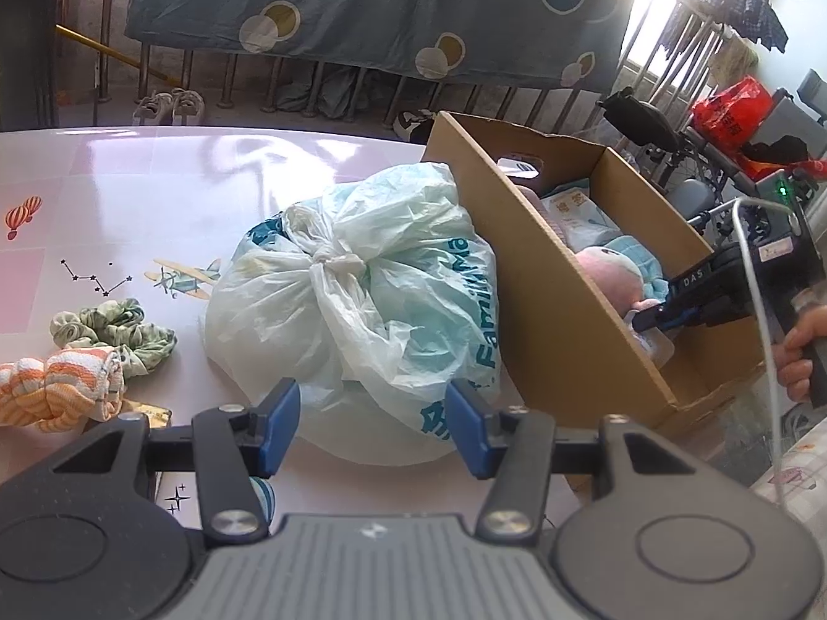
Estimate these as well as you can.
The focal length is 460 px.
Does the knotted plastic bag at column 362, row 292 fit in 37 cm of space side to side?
yes
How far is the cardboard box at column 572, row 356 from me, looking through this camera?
31.5 cm
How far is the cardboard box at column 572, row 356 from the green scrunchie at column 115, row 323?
33.9 cm
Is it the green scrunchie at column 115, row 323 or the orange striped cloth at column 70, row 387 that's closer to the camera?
the orange striped cloth
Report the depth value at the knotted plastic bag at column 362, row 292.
30.1 cm
